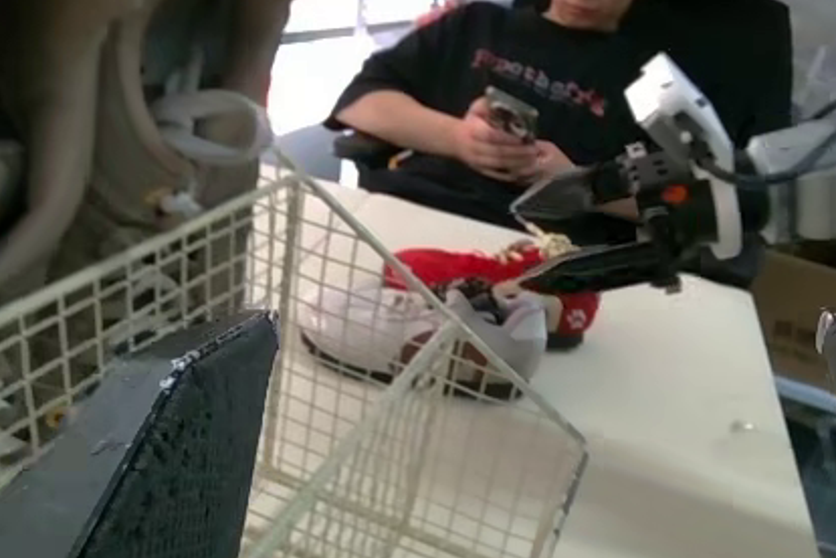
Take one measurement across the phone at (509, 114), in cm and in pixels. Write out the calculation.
True size ≈ 6.7 cm
Edge pixels: (490, 105), (535, 127)
Size in pixels = √((535 - 490)² + (127 - 105)²) = 50 px
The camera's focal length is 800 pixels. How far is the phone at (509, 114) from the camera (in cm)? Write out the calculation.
Distance from the camera = focal length × true size / size in pixels = 800 × 6.7 / 50 = 107.2 cm
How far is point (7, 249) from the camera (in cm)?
18.9
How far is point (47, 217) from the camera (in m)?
0.193
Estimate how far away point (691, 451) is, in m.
0.517
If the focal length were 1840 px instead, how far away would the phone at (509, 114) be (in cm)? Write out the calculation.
Distance from the camera = focal length × true size / size in pixels = 1840 × 6.7 / 50 = 246.6 cm
